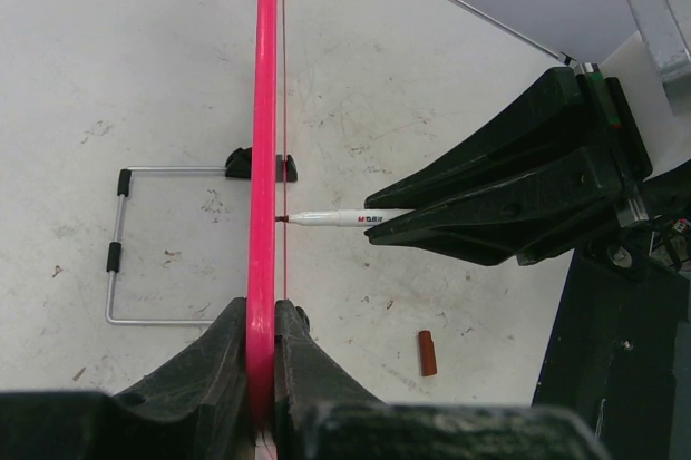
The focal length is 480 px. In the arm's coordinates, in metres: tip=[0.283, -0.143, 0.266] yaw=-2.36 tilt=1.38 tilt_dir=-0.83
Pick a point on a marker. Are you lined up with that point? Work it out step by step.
Marker: at (343, 217)
Where the gripper would land if lowered vertically: (207, 430)
Gap right in the image ≈ 0.056 m
Gap up in the image ≈ 0.089 m
Image right, in the arm's axes = (cos(yaw), sin(yaw)) = (cos(-2.36), sin(-2.36)) = (-0.710, -0.704)
Image up, in the arm's axes = (-sin(yaw), cos(yaw)) = (0.704, -0.710)
Move = gap right × image right + gap up × image up = 0.056 × (-0.710, -0.704) + 0.089 × (0.704, -0.710) = (0.023, -0.103) m
New position = tip + move = (0.283, -0.143) + (0.023, -0.103) = (0.306, -0.246) m
Length of the move = √(0.023² + (-0.103)²) = 0.106 m
Lined up (within 0.02 m)? 0.106 ≥ 0.02, so no
